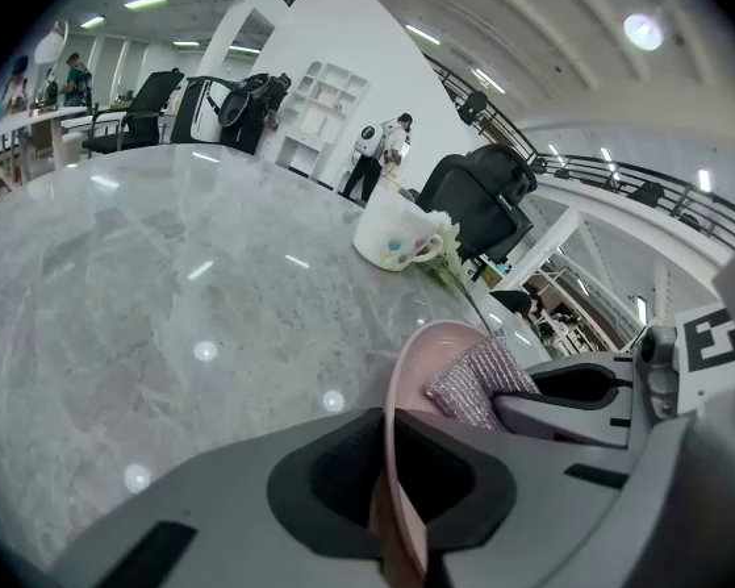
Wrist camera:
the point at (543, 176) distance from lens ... 2716mm
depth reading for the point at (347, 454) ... 65mm
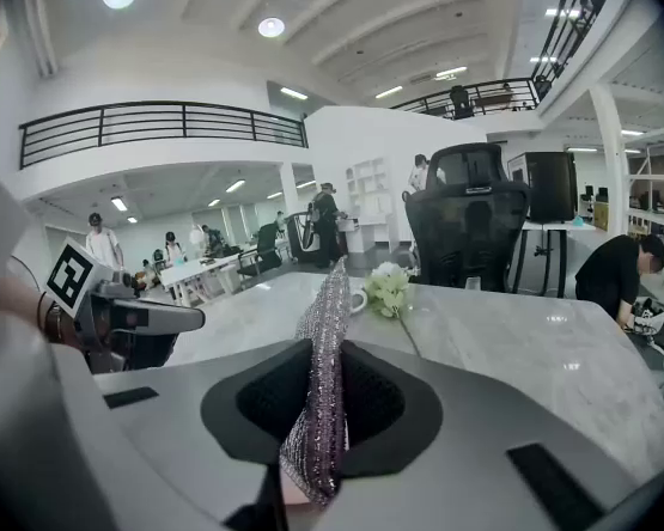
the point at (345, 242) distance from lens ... 4056mm
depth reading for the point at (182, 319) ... 167mm
